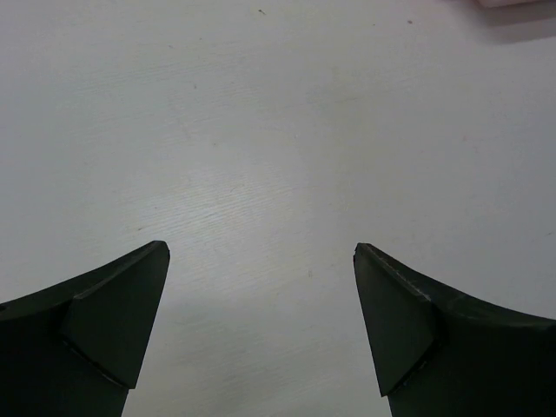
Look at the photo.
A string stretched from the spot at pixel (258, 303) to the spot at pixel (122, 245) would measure 5.5 inches.
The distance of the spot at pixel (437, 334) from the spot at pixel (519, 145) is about 18.3 inches.
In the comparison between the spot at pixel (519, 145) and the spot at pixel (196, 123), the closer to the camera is the spot at pixel (196, 123).
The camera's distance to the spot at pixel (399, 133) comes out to 15.9 inches.
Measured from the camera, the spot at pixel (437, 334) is 2.9 inches away.
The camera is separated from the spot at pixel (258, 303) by 12.8 inches.
